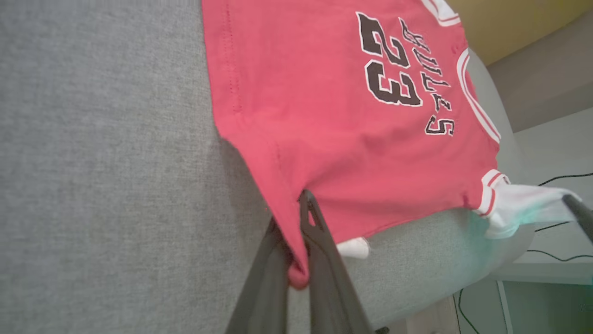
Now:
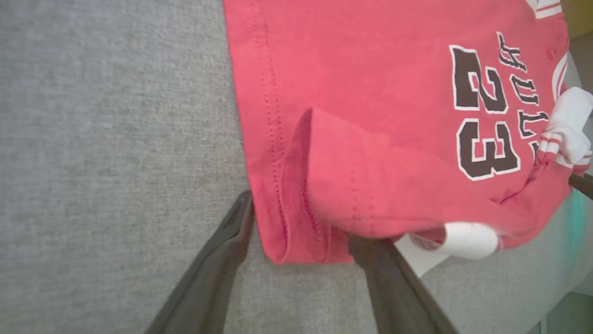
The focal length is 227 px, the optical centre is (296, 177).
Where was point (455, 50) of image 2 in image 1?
[360, 15]
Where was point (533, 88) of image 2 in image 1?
[436, 64]
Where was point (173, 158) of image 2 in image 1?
[153, 18]
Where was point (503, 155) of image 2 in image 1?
[408, 95]
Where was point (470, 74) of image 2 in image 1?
[374, 32]
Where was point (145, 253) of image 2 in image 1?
[125, 66]
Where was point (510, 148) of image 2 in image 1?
[414, 93]
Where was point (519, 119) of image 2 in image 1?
[422, 77]
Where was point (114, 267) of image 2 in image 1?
[102, 68]
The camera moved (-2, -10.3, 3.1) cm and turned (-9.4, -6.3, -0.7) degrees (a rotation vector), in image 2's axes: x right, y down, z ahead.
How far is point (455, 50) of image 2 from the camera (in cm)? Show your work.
Same point in image 1: (360, 15)
Lens distortion: small
With the camera's turn undone = (360, 15) rotated by (9.4, 6.3, 0.7) degrees = (403, -57)
Disparity in y = -57 - 50 = -107 px
Pixels from centre = -57 - 177 = -234 px
Depth = (focal length × move down - pixels from centre × move ahead) / disparity = (227 × (-10.3) - (-234) × 3.1) / (-107) = (-2338.1 - (-725.4)) / (-107) = -1612.7 / (-107) = 15.1 cm
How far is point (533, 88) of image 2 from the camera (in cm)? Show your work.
Same point in image 1: (436, 64)
Lens distortion: too large to triangulate
Estimated depth ≈ 21.5 cm
